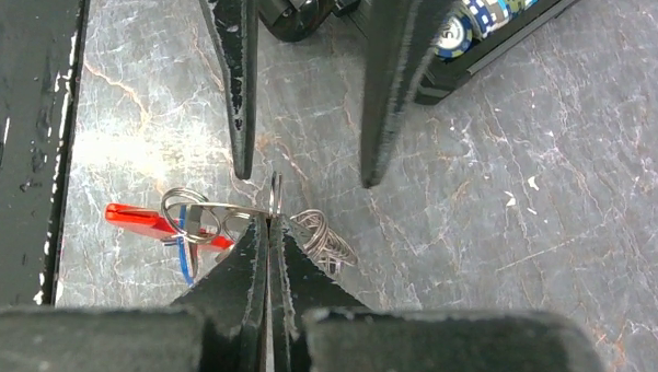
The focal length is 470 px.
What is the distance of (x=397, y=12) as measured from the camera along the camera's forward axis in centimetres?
12.8

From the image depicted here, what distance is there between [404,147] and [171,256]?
19.2 centimetres

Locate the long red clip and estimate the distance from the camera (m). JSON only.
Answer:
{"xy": [137, 218], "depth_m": 0.197}

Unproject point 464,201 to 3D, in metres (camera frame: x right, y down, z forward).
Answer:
(0.102, 0.012, 0.374)

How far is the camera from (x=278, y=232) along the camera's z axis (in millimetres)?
124

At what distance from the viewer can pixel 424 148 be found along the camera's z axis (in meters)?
0.38

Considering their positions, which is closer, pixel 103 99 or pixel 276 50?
pixel 103 99

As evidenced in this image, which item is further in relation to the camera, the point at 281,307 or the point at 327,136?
the point at 327,136

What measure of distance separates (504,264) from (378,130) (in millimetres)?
265

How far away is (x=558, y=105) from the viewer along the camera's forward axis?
0.41m

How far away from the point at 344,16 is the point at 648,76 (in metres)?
0.28

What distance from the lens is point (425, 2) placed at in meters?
0.12

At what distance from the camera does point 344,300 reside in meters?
0.08

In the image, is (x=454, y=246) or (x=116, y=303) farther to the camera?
(x=454, y=246)

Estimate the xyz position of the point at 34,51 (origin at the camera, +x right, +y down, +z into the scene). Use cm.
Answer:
(-21.7, -9.9, 32.2)

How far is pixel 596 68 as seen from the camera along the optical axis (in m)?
0.42

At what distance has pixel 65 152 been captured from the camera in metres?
0.32

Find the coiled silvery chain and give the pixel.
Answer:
[323,234]

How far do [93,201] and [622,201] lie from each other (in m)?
0.41
